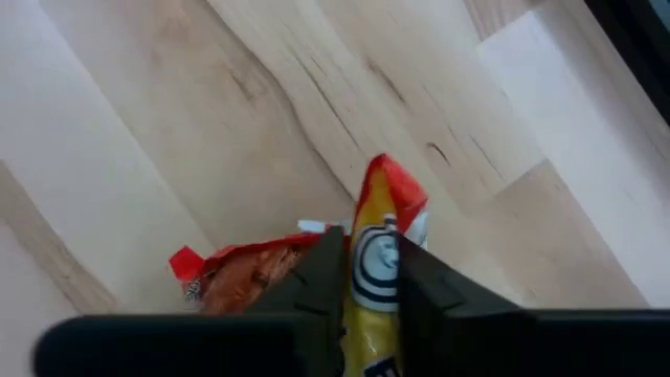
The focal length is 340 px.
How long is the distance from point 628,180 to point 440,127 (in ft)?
0.28

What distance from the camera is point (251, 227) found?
0.432 feet

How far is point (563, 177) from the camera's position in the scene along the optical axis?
0.14 metres

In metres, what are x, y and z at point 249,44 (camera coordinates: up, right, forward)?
(0.056, -0.032, 0.133)

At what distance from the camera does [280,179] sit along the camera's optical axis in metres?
0.13

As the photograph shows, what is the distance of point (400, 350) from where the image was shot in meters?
0.08

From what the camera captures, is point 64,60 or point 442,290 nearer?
point 442,290

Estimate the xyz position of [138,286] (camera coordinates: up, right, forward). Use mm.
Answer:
(-38, -74, 129)

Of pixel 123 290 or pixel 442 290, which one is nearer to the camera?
pixel 442 290

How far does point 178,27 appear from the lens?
13.1 centimetres

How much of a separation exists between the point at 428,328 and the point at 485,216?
84 millimetres

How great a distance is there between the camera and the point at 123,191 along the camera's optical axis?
5.08 inches

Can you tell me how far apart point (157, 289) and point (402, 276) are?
0.10 metres

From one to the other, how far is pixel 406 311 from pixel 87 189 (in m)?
0.12

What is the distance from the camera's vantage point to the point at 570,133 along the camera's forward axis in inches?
5.53

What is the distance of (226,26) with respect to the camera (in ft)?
0.43
